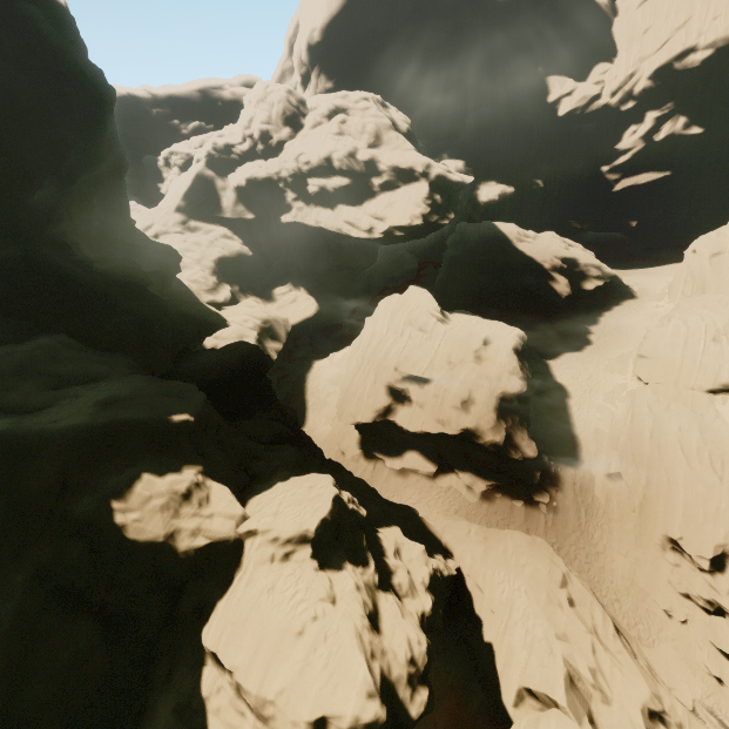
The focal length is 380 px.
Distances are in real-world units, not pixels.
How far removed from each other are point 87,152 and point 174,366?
14393 millimetres

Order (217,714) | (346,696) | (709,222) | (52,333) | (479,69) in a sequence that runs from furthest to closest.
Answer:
1. (479,69)
2. (709,222)
3. (52,333)
4. (217,714)
5. (346,696)

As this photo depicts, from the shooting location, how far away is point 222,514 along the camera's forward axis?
14568 millimetres

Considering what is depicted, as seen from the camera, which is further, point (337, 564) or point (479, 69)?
point (479, 69)

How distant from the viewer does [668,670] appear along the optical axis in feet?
62.8

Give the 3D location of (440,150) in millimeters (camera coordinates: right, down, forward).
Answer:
(14969, -42154, 73983)

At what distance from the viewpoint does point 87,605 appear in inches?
518

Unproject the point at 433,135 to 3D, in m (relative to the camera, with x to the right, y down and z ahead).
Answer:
(14.13, -46.99, 76.95)

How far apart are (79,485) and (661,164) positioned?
3244 inches

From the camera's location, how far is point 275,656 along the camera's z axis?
11.5m

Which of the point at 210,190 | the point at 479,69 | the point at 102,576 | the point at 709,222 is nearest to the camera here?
the point at 102,576

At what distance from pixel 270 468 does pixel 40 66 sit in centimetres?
2699

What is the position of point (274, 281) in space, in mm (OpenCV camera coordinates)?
(-11863, -10913, 48936)

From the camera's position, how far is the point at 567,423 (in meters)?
31.5

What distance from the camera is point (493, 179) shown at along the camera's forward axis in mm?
68288

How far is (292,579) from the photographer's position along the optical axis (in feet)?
43.2

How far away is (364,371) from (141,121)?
65.0m

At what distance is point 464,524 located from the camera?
2309cm

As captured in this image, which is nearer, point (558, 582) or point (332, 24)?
point (558, 582)

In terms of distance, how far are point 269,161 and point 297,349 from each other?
26.0 metres

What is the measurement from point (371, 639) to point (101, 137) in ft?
105

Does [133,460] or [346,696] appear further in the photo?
[133,460]

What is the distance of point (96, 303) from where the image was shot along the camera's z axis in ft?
73.6
